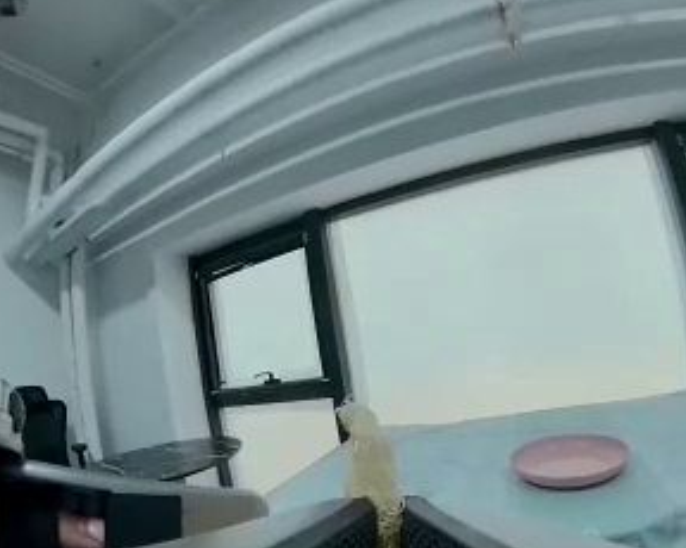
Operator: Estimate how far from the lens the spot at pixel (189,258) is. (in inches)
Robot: About 87.4 inches
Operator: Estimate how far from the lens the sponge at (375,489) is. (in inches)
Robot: About 3.8 inches
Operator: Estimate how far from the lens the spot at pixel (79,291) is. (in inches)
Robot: About 81.4 inches
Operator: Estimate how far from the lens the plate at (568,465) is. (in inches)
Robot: About 22.7 inches
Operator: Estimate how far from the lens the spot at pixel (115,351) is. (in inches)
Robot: About 83.2 inches
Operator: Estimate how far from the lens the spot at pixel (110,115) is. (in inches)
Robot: About 88.8 inches
